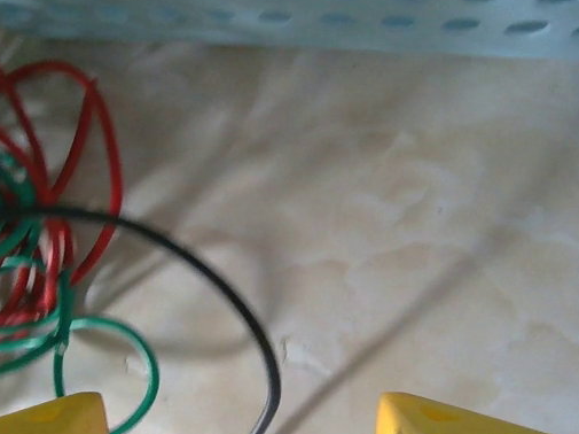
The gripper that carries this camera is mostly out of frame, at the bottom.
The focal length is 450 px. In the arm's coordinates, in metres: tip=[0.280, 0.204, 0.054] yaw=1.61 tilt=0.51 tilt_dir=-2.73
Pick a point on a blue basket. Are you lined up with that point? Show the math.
Blue basket: at (532, 10)
Where the gripper would land: (269, 365)
Gap right in the image ≈ 0.060 m
Gap up in the image ≈ 0.084 m
Image right, in the arm's axes = (cos(yaw), sin(yaw)) = (cos(1.61), sin(1.61)) = (-0.039, 0.999)
Image up, in the arm's axes = (-sin(yaw), cos(yaw)) = (-0.999, -0.039)
Move = gap right · image right + gap up · image up = 0.060 · (-0.039, 0.999) + 0.084 · (-0.999, -0.039) = (-0.086, 0.057) m
Goal = tip + move = (0.280, 0.204) + (-0.086, 0.057) = (0.194, 0.261) m
Distance to move = √((-0.086)² + 0.057²) = 0.103 m
Lined up (within 0.02 m)? 0.103 ≥ 0.02, so no
